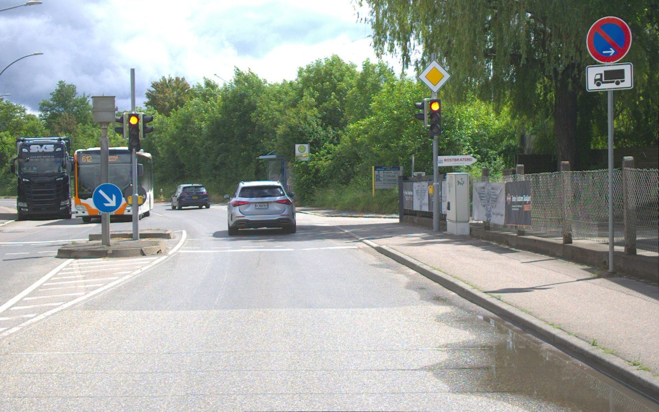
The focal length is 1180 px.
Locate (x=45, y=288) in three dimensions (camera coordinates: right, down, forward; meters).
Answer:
(-3.99, 1.22, 16.67)

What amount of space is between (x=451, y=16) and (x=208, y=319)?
2447 cm

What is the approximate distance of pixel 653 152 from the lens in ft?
124

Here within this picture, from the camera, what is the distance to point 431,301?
1453 centimetres

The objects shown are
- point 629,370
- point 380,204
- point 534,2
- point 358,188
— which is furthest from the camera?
point 358,188

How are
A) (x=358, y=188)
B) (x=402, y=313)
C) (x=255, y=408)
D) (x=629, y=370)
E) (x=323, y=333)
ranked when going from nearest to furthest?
(x=255, y=408) → (x=629, y=370) → (x=323, y=333) → (x=402, y=313) → (x=358, y=188)

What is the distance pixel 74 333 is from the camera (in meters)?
11.4

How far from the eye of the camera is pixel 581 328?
431 inches

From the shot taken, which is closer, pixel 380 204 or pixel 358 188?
pixel 380 204

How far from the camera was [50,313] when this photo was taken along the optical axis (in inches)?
523

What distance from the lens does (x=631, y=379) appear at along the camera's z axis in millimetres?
8520

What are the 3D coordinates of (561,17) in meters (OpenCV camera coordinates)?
(6.34, -4.97, 31.86)

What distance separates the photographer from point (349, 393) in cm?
838

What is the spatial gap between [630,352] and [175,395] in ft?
12.0

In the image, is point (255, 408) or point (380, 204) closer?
point (255, 408)

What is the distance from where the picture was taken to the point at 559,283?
48.5ft

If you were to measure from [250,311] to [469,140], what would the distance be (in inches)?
1692

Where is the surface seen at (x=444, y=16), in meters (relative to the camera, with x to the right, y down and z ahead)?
(3.46, -5.43, 34.69)

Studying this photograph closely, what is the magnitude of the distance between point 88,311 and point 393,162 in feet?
143

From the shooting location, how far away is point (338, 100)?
222 feet

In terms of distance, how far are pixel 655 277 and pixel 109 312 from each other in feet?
21.4

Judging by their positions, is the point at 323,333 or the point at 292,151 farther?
the point at 292,151

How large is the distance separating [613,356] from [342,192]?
52.8 meters
